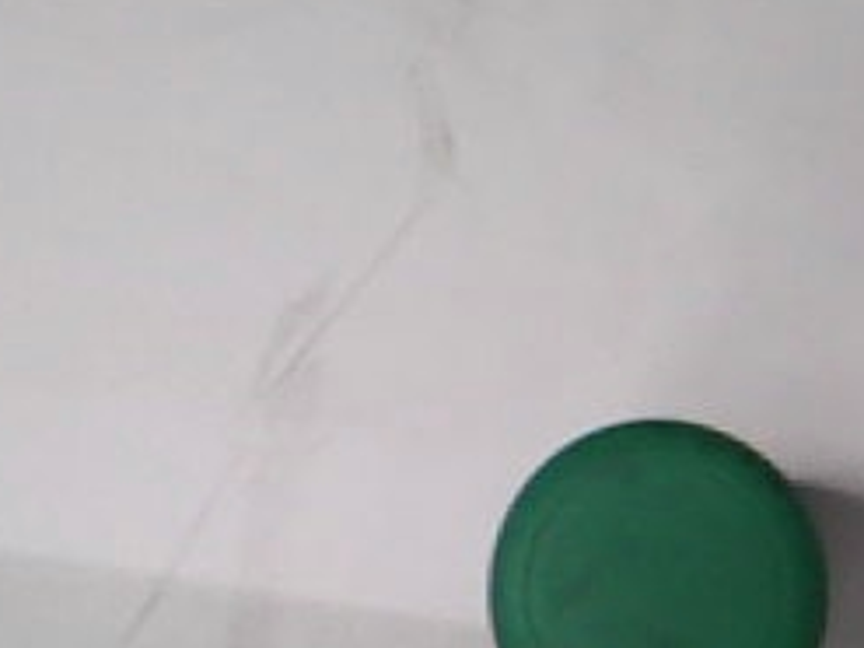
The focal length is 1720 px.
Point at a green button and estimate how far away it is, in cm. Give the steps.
Location: (659, 572)
Opposite edges: (491, 593), (823, 593)
Span in the image = 823 - 491 = 332 px
True span ≈ 3.8 cm
Distance from the camera = focal length * true span / span in the image = 1720 * 3.8 / 332 = 19.7 cm
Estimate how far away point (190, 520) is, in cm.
28.0
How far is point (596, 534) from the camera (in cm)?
19.8
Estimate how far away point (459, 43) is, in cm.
29.2
